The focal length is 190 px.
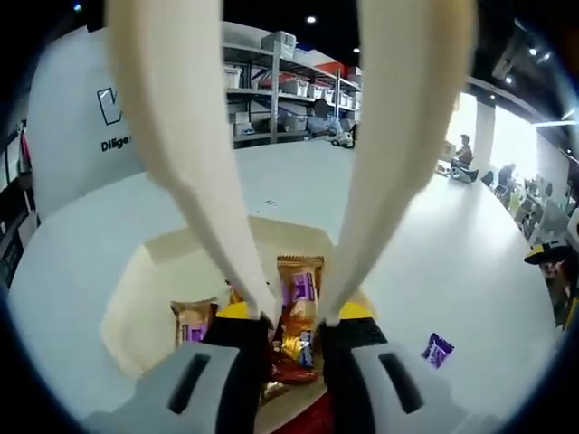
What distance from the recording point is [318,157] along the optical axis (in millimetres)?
676

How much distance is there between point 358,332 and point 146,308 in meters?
0.16

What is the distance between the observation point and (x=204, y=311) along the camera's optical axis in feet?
0.37

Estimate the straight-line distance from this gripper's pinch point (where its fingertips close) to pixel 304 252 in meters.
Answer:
0.07

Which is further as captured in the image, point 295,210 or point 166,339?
point 295,210

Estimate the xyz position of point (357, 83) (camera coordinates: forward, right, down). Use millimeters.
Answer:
(3318, 1439, -2992)

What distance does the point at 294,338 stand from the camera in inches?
3.75

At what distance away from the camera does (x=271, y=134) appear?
212.4cm

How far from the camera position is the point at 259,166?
0.54m

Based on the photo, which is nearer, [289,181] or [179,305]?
[179,305]

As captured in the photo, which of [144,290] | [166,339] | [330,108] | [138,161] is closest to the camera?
[166,339]

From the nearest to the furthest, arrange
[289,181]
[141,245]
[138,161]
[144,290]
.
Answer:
1. [144,290]
2. [141,245]
3. [289,181]
4. [138,161]

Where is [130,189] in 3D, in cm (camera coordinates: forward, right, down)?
(39.5, -46.5, -8.1)

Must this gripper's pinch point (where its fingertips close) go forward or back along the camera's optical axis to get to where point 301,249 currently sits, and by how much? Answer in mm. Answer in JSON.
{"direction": "forward", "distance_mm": 63}

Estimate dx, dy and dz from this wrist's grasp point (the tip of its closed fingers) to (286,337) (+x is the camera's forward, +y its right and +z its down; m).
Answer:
(-0.028, -0.002, 0.020)

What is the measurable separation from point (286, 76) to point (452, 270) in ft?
10.38

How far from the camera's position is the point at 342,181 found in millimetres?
445

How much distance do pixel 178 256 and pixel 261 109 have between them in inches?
109.71

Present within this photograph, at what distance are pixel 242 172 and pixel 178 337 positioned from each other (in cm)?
45.1

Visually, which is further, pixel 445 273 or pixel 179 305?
pixel 445 273

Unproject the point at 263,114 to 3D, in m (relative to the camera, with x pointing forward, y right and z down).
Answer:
(2.473, -0.431, -1.505)

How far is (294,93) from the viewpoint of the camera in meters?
2.23

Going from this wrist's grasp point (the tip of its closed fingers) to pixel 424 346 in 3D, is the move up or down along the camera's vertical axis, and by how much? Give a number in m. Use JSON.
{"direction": "down", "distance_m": 0.053}

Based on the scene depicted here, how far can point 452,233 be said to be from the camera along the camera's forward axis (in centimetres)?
24.8

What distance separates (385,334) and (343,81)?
3.84 metres

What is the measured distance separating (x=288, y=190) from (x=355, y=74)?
179.82 inches

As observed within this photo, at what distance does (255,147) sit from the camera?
0.87 metres
